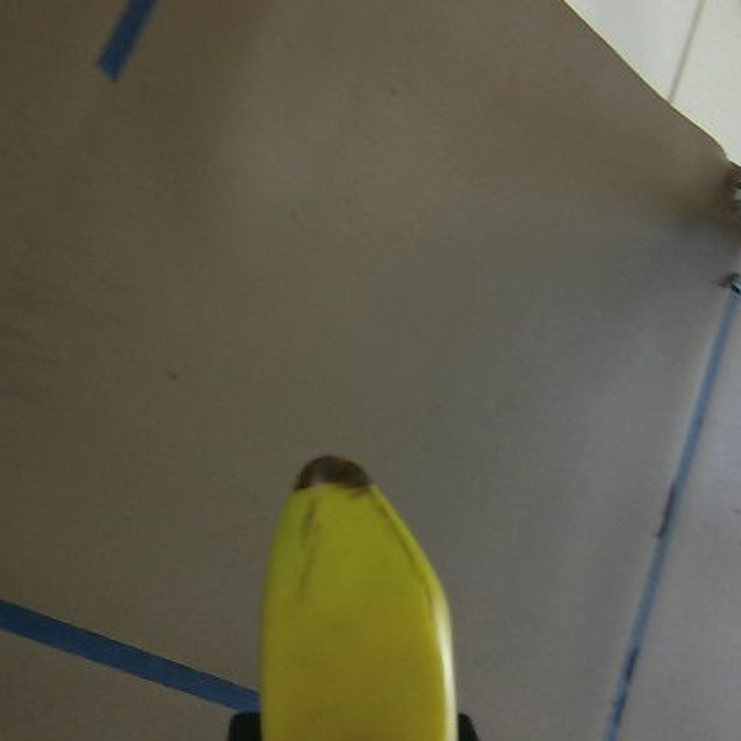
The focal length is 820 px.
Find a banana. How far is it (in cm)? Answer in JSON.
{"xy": [358, 669], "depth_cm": 12.2}
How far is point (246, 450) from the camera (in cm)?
35.7
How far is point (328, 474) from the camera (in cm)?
14.1
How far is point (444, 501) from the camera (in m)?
0.410
